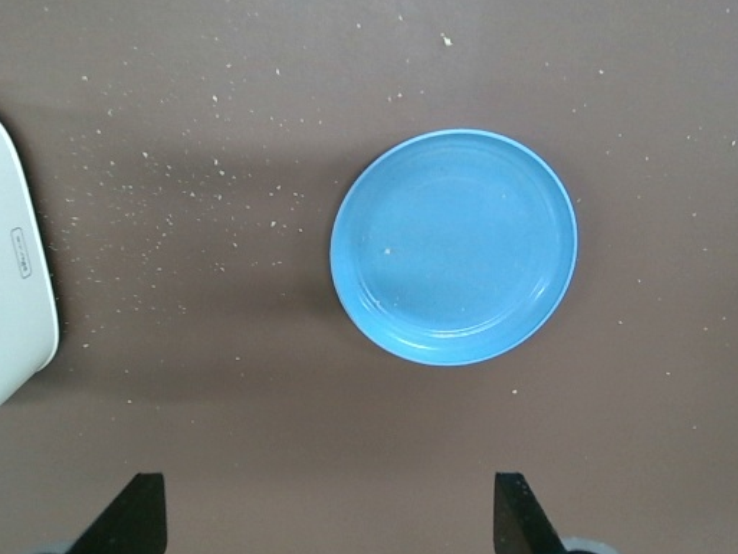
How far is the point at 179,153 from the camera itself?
1.410 ft

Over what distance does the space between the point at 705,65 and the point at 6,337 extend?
55.6cm

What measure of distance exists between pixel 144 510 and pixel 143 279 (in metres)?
0.357

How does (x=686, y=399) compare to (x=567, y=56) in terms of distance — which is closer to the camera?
(x=567, y=56)

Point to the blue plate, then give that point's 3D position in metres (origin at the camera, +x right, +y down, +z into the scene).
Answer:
[453, 246], at (0.070, -0.025, 0.462)

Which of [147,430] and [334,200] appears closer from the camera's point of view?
[334,200]

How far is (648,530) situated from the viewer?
58.9cm

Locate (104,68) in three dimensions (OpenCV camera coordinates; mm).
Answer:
(-195, -154, 406)

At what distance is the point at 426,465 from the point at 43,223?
40.2cm

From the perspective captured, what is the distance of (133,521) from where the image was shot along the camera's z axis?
13.0cm

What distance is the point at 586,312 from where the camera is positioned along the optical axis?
497mm

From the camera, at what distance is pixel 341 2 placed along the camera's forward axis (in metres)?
0.400

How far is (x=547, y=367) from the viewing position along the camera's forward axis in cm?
51.4

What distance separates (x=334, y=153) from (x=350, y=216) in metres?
0.051

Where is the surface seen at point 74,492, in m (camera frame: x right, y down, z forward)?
(-0.285, 0.208, 0.534)

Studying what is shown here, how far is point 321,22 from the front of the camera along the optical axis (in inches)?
15.89

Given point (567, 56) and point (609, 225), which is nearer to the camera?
point (567, 56)

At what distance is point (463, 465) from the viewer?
0.547 m
